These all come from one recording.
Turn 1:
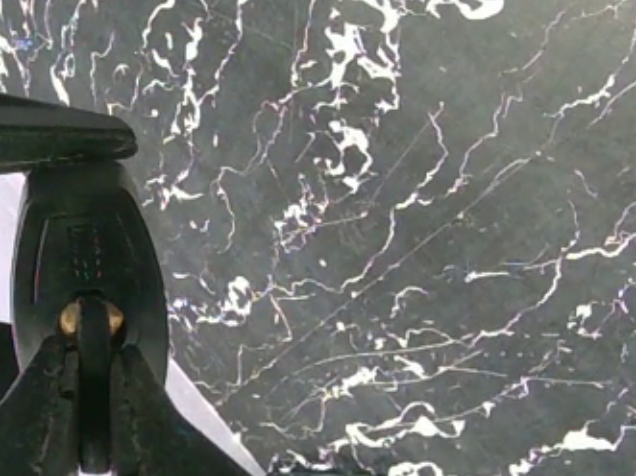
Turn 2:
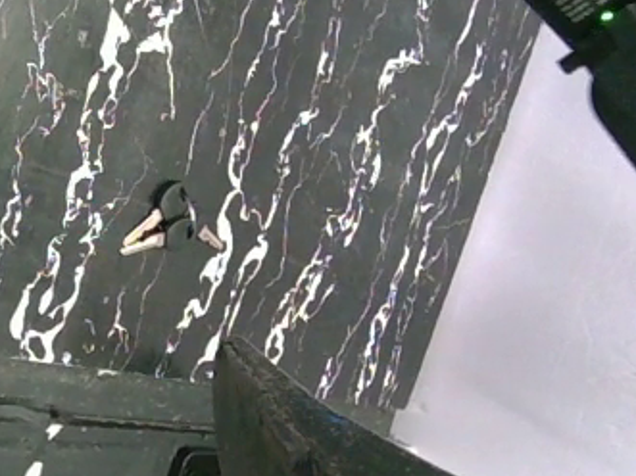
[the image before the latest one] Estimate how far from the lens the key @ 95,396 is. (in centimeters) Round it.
11 cm
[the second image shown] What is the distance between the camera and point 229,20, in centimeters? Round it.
51 cm
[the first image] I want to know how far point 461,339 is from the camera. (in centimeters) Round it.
48 cm
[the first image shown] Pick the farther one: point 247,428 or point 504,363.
Point 247,428
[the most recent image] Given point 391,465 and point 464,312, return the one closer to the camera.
Point 391,465
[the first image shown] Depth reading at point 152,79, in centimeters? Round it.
55 cm
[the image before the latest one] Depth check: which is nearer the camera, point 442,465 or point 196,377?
Point 442,465
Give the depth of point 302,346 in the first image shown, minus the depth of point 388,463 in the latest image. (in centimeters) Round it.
50 cm
